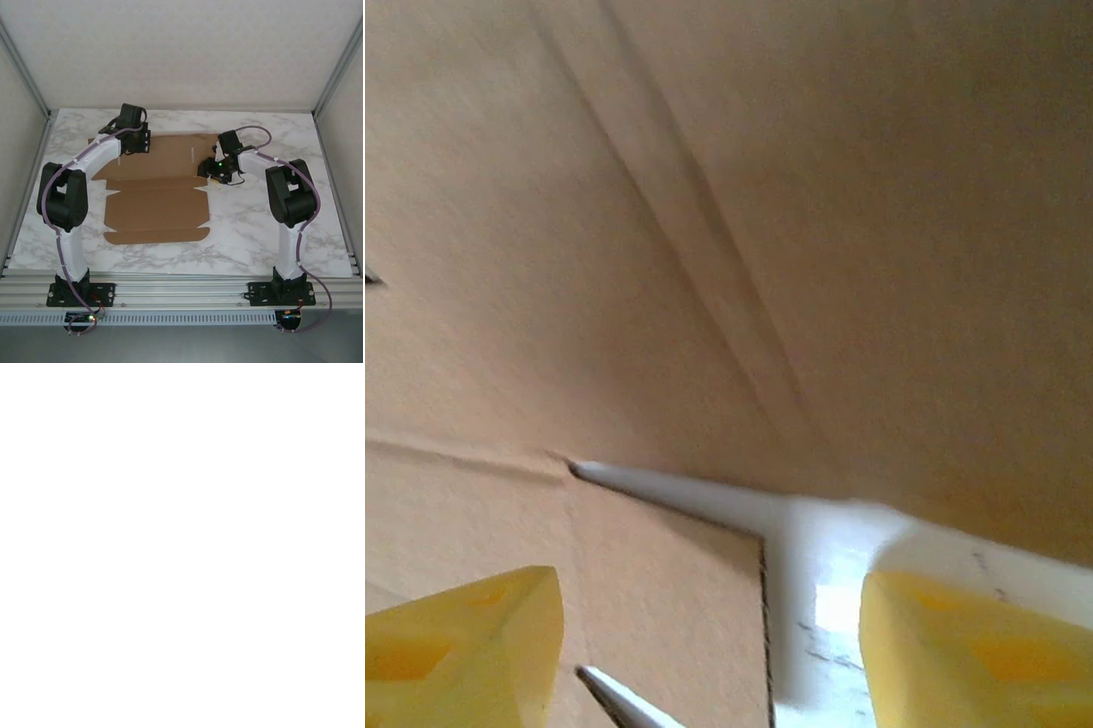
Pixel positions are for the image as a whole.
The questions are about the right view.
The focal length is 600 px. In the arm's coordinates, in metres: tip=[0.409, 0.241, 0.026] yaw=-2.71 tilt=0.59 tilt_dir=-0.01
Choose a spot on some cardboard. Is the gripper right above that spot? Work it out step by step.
Cardboard: at (678, 182)
Where the gripper would land: (748, 564)
Error right in the image ≈ -0.013 m
Error up in the image ≈ 0.064 m
Image right, in the arm's axes = (cos(yaw), sin(yaw)) = (cos(-2.71), sin(-2.71)) = (-0.908, -0.418)
Image up, in the arm's axes = (-sin(yaw), cos(yaw)) = (0.418, -0.908)
Move = error right · image right + error up · image up = -0.013 · (-0.908, -0.418) + 0.064 · (0.418, -0.908) = (0.039, -0.053) m
New position = tip + move = (0.409, 0.241) + (0.039, -0.053) = (0.448, 0.188) m
Distance to move = √(0.039² + (-0.053)²) = 0.066 m
Lined up (within 0.02 m)? 0.066 ≥ 0.02, so no
